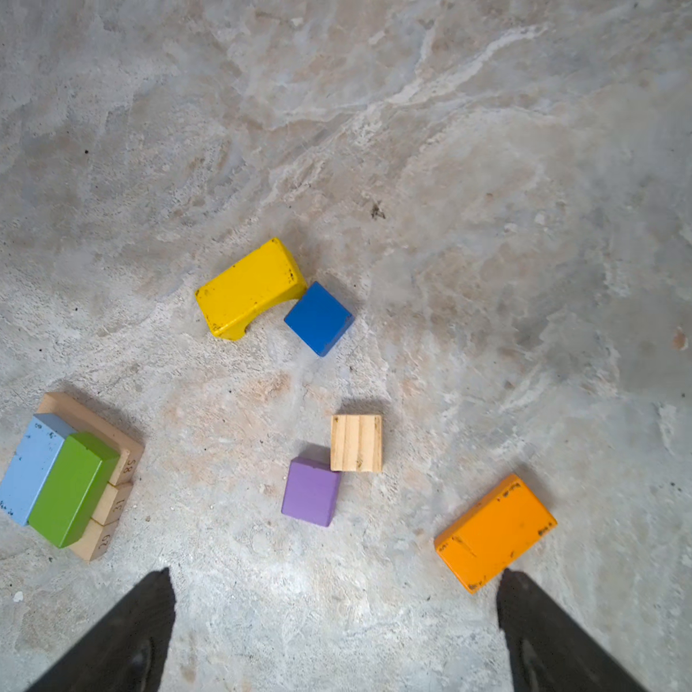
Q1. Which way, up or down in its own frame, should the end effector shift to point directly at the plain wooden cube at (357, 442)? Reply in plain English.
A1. In the gripper's frame, pointing straight at the plain wooden cube at (357, 442) requires the gripper to move down.

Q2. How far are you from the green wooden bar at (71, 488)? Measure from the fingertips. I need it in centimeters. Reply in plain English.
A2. The Euclidean distance from the gripper fingertips to the green wooden bar at (71, 488) is 21.4 centimeters.

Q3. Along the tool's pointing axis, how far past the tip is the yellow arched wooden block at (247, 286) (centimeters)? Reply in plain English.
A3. The yellow arched wooden block at (247, 286) lies ahead of the gripper tips, along the gripper axis, by 15.7 centimeters.

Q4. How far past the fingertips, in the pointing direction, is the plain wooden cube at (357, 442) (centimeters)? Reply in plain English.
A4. Along the tool axis, the plain wooden cube at (357, 442) sits beyond the tool tip by 11.9 centimeters.

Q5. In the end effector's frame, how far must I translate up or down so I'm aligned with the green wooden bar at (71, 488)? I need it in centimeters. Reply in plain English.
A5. The TCP, moving up or down in the gripper's frame to center on the green wooden bar at (71, 488), needs to go 7.7 centimeters down.

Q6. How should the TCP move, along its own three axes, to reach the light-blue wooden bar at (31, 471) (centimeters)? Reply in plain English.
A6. The hand-frame displacement from the fingertips to the light-blue wooden bar at (31, 471) is 18.7 centimeters to the left, 7.2 centimeters down and 13.2 centimeters forward.

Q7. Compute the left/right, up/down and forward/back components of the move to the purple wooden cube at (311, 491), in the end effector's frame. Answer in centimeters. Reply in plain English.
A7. The fingertips will meet the purple wooden cube at (311, 491) after a gripper-frame move of 1.0 centimeters to the left, 7.0 centimeters down and 11.0 centimeters forward.

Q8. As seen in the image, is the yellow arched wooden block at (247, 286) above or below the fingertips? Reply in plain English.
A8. In the image, the yellow arched wooden block at (247, 286) is above the fingertips.

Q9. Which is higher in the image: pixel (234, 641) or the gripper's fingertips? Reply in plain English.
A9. In the image, the gripper's fingertips appear higher than pixel (234, 641).

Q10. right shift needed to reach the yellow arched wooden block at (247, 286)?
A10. No

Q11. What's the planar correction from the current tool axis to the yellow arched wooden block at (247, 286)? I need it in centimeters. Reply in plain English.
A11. The in-plane displacement from the gripper axis to the yellow arched wooden block at (247, 286) amounts to 4.6 centimeters to the left and 2.9 centimeters up.

